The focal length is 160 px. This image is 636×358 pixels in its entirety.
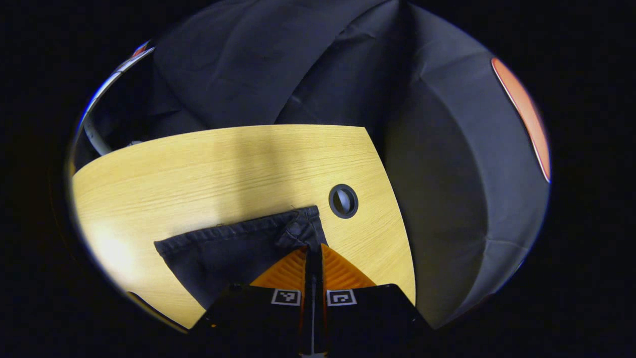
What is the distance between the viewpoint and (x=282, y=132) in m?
0.233

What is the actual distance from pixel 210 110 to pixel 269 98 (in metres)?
0.271

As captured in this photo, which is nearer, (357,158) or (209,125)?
(357,158)

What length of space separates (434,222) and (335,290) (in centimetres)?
34.2

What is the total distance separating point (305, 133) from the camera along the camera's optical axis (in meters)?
0.256

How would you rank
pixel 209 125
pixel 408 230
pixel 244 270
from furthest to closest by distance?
pixel 209 125, pixel 408 230, pixel 244 270

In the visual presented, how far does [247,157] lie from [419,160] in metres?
0.328

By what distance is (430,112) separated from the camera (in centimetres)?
24.4

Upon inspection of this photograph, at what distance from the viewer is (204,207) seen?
5.67 inches

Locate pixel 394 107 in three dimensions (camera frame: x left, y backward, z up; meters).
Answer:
(-0.177, -0.311, 0.189)

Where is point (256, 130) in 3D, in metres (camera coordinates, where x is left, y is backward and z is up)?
(0.088, -0.210, 0.080)

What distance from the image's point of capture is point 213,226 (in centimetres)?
14.3

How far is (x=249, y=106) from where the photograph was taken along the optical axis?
1.587 ft

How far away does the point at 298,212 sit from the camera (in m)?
0.194

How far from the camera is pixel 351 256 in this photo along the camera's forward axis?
22.1 cm

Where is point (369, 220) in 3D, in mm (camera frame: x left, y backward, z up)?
(-93, -269, -85)

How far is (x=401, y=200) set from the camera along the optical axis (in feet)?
1.154

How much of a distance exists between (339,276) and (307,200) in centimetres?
13.9

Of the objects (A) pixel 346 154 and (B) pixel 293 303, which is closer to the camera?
(B) pixel 293 303

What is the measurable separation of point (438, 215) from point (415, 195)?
0.079 m

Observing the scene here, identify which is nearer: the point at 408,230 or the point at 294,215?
the point at 294,215

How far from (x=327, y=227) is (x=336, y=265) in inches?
4.58

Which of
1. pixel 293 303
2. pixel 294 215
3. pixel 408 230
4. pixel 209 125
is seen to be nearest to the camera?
pixel 293 303
